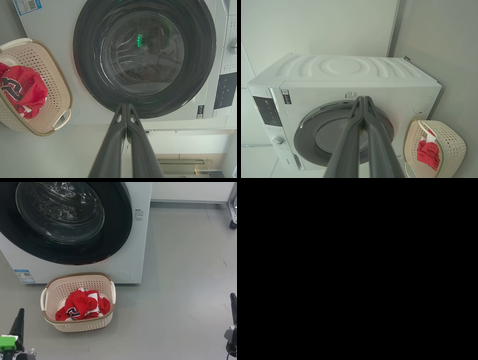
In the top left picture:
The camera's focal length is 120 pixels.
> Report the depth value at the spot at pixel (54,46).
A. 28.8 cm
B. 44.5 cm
B
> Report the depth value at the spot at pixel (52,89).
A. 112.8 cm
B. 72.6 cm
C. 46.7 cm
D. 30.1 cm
C
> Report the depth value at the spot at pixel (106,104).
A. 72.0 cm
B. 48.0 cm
B
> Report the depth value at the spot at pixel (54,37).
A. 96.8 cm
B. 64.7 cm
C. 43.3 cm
C
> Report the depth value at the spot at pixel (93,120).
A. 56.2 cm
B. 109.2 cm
A
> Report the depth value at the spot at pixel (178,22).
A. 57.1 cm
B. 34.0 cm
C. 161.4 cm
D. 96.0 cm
B
